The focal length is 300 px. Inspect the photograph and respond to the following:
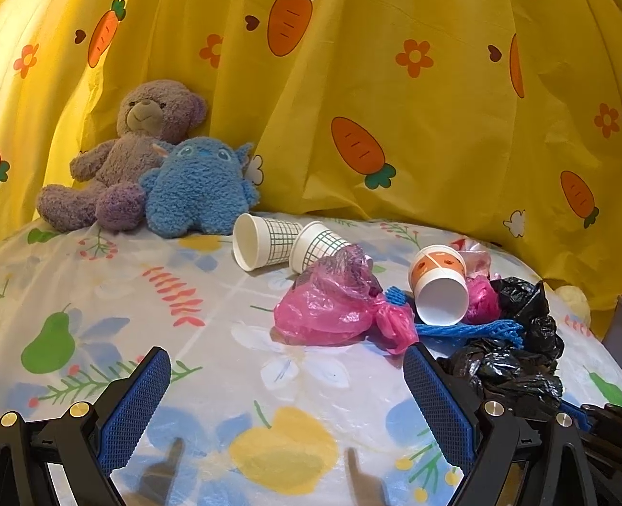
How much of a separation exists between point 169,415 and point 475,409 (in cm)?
17.0

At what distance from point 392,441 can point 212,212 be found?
0.386 meters

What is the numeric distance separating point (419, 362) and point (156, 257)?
0.342m

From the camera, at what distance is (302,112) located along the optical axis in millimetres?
429

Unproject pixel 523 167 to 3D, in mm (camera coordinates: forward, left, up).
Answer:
(420, -399, 163)

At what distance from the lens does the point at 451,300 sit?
24.7cm

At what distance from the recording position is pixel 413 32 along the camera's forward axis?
424 millimetres

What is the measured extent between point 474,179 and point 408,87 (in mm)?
212

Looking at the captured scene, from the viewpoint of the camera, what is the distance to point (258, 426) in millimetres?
156

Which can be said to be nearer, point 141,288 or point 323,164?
point 141,288

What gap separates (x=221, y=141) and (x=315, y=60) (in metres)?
0.238

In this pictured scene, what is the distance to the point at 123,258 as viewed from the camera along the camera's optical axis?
0.318 metres

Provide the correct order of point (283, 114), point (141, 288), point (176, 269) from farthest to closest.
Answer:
point (283, 114)
point (176, 269)
point (141, 288)

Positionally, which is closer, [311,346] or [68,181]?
[311,346]

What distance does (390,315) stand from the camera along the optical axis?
0.236m

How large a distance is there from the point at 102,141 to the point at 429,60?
0.711 m

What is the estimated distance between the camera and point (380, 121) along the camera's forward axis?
0.516 metres

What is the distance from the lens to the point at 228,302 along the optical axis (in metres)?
0.280

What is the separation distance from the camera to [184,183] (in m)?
0.406

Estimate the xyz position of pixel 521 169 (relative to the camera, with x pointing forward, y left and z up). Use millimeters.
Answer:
(421, -393, 158)

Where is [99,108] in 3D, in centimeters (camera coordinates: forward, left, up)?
(47.8, 47.3, 34.5)

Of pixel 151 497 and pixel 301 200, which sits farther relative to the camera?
pixel 301 200

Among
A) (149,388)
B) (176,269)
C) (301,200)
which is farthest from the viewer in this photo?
(301,200)
